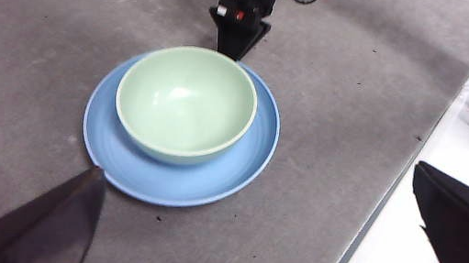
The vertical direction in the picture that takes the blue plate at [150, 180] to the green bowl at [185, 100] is up.
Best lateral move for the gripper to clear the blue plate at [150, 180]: right.
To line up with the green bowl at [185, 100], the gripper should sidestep left.
